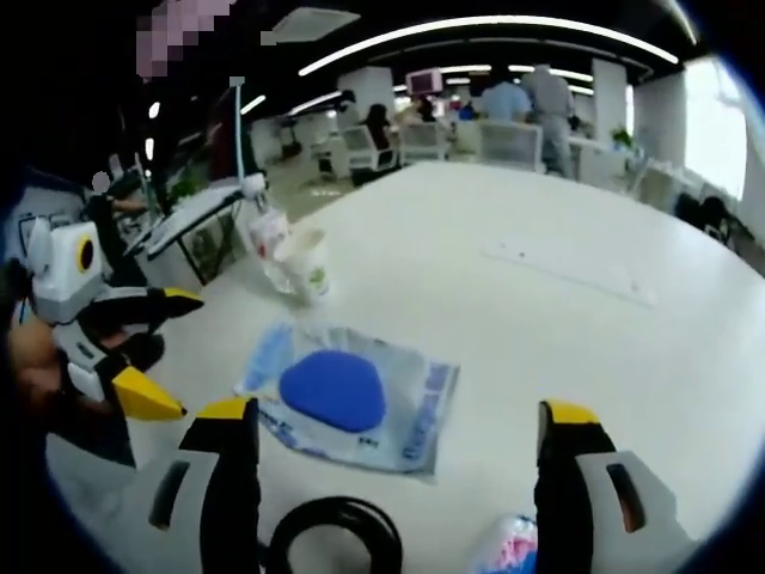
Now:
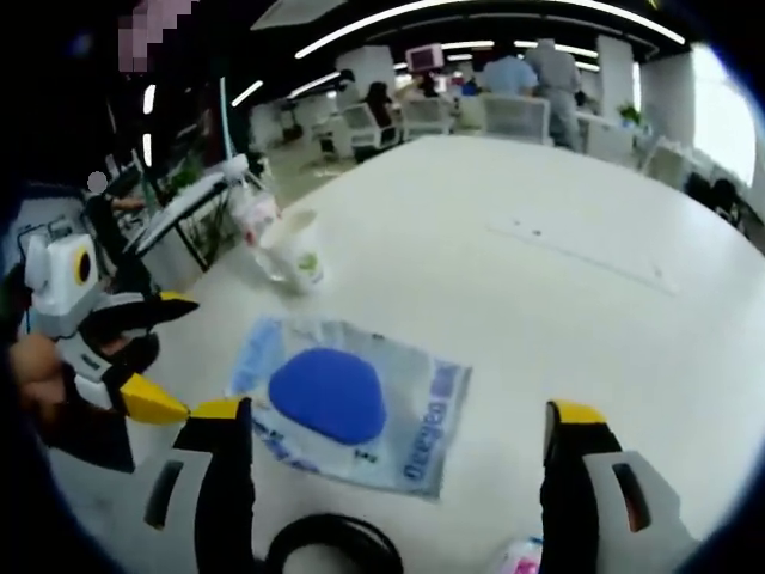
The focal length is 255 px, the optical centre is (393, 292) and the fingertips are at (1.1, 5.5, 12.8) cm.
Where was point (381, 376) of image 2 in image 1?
[382, 373]
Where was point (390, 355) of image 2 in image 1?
[390, 357]
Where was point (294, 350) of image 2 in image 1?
[303, 352]
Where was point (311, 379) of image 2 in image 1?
[318, 377]
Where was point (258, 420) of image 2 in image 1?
[268, 413]
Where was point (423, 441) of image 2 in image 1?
[420, 426]
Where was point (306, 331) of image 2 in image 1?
[315, 336]
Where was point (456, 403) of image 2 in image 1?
[447, 394]
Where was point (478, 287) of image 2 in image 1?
[470, 301]
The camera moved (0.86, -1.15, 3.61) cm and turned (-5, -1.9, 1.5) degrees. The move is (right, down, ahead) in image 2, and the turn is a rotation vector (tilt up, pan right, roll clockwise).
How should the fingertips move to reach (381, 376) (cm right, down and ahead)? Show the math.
Match in image 1: (382, 373)
Lens distortion: small
With the camera's turn undone = (382, 373) rotated by (5, 1.9, -1.5) degrees = (392, 349)
Disparity in y = 349 - 376 = -27 px
Pixels from centre = 349 - 292 = 57 px
Depth = (focal length * move down - pixels from centre * move ahead) / disparity = (255 * (-1.15) - 57 * 3.61) / (-27) = (-293.25 - 205.77) / (-27) = -499.02 / (-27) = 18.5 cm
Right of the camera ~ -0.9 cm
Down from the camera ~ 6.3 cm
Offset = (right, down, depth) - fingertips = (-0.9, 6.3, 18.5) - (1.1, 5.5, 12.8) = (-2.0, 0.8, 5.7) cm
If I closed now, would that point be between the fingertips? no
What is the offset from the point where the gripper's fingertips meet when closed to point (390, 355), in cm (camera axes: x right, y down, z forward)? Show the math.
Match in image 1: (390, 357)
Lens distortion: small
With the camera's turn undone = (390, 357) rotated by (5, 1.9, -1.5) degrees = (400, 334)
Disparity in y = 334 - 355 = -21 px
Pixels from centre = 334 - 292 = 42 px
Depth = (focal length * move down - pixels from centre * move ahead) / disparity = (255 * (-1.15) - 42 * 3.61) / (-21) = (-293.25 - 151.62) / (-21) = -444.87 / (-21) = 21.2 cm
Right of the camera ~ -0.3 cm
Down from the camera ~ 5.4 cm
Offset = (right, down, depth) - fingertips = (-0.3, 5.4, 21.2) - (1.1, 5.5, 12.8) = (-1.4, -0.1, 8.4) cm
If I closed now, would that point be between the fingertips? no
